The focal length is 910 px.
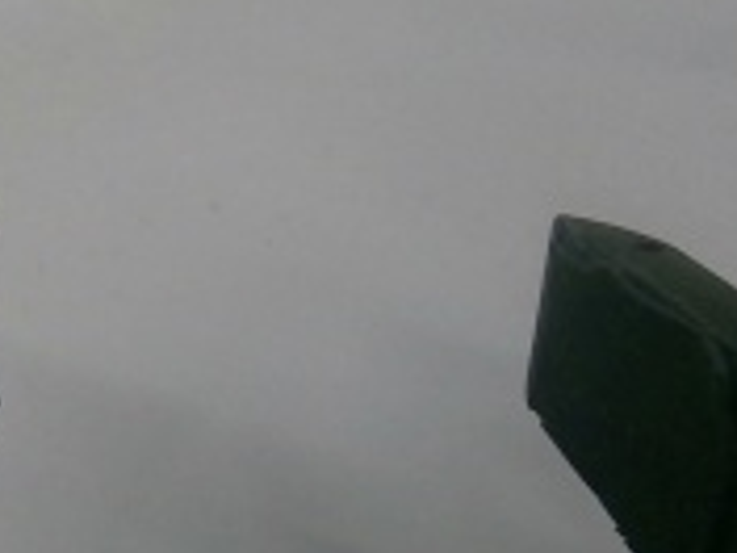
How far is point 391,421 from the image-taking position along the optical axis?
145mm

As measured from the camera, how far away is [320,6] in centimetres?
22.2

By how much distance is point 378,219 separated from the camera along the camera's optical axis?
6.85 inches

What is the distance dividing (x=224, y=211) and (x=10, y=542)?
7.4cm

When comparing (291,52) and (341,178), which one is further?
(291,52)

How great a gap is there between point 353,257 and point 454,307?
0.021 meters

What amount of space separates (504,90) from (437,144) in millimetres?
22

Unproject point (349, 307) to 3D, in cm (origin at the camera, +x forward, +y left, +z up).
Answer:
(16.0, 0.4, -0.5)

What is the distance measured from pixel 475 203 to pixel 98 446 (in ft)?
0.272

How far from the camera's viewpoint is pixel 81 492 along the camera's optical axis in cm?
13.6

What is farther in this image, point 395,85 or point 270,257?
point 395,85

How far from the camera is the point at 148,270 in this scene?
16.6 cm

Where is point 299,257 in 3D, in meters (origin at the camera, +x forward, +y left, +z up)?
(0.168, 0.013, 0.003)

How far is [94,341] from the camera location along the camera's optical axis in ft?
0.507

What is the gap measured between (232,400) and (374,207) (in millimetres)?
50

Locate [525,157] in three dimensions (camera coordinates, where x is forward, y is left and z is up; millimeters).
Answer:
(185, -29, 23)

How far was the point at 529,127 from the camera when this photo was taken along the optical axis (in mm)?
191

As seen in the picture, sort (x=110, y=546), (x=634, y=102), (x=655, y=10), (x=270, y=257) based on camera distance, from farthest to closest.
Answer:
(x=655, y=10)
(x=634, y=102)
(x=270, y=257)
(x=110, y=546)

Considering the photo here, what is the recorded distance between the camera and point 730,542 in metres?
0.078

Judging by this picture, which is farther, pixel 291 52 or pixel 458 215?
pixel 291 52

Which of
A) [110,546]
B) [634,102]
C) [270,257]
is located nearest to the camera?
[110,546]

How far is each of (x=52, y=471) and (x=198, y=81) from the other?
0.101 m

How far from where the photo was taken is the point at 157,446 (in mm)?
142
